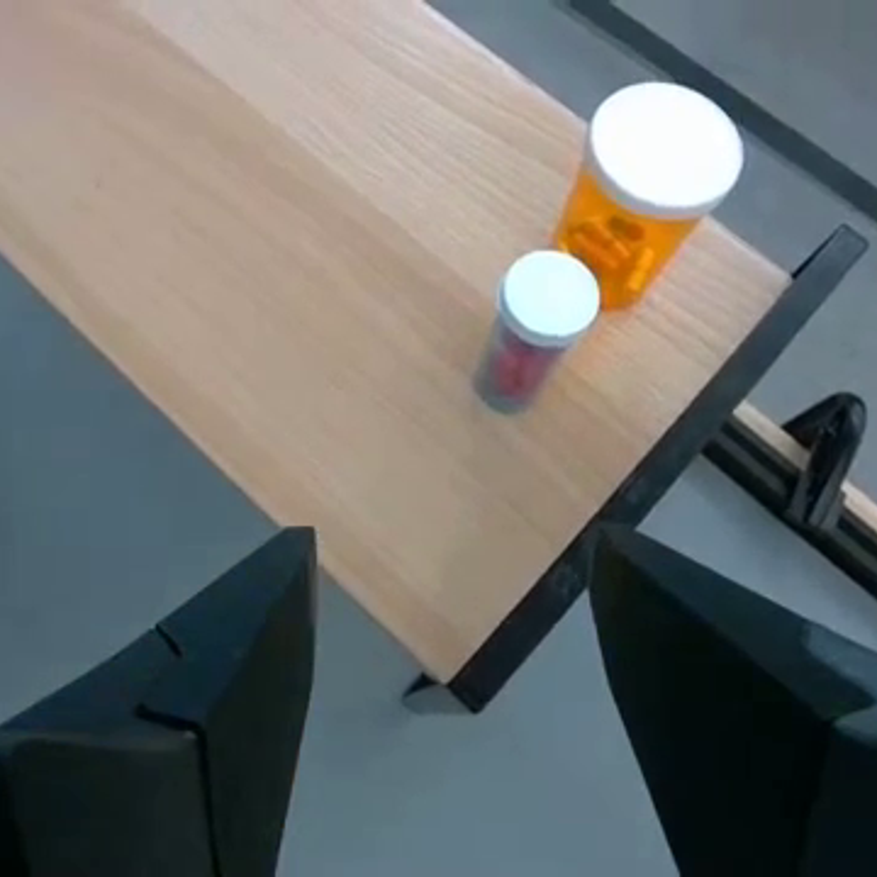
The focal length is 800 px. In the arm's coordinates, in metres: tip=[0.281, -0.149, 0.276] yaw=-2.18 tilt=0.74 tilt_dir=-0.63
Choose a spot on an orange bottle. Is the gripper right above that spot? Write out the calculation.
Orange bottle: pixel (658, 176)
Going straight down, the gripper lands at: (423, 668)
Error right in the picture ≈ 0.065 m
Error up in the picture ≈ 0.126 m
Picture right, in the arm's axes = (cos(yaw), sin(yaw)) = (cos(-2.18), sin(-2.18)) = (-0.572, -0.820)
Picture up, in the arm's axes = (-sin(yaw), cos(yaw)) = (0.820, -0.572)
Move = error right · picture right + error up · picture up = 0.065 · (-0.572, -0.820) + 0.126 · (0.820, -0.572) = (0.066, -0.125) m
Goal = tip + move = (0.281, -0.149) + (0.066, -0.125) = (0.347, -0.274) m
Distance to move = √(0.066² + (-0.125)²) = 0.141 m
Lined up (within 0.02 m)? 0.141 ≥ 0.02, so no
